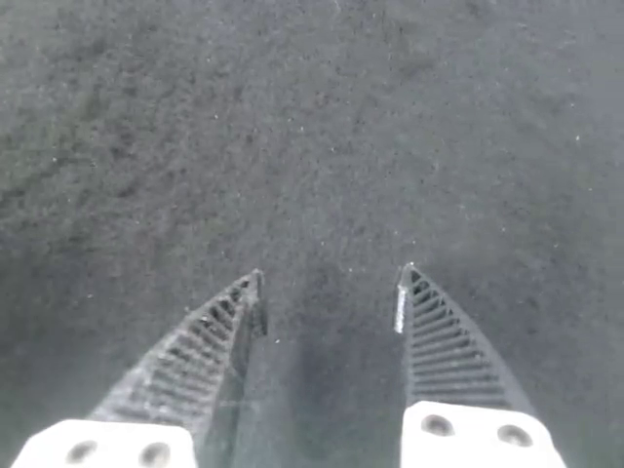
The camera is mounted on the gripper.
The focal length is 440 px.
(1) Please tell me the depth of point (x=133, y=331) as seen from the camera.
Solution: I'd say 141 millimetres.
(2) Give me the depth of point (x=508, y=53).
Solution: Point (x=508, y=53) sits about 176 millimetres away.
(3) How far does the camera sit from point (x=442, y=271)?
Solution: It's roughly 152 millimetres from the lens.
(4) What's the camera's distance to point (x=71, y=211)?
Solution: It's 150 millimetres away.
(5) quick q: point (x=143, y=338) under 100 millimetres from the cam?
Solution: no
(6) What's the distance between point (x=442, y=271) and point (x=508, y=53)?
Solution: Best guess: 94 millimetres.
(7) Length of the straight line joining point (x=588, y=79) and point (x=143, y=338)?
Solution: Just about 192 millimetres.
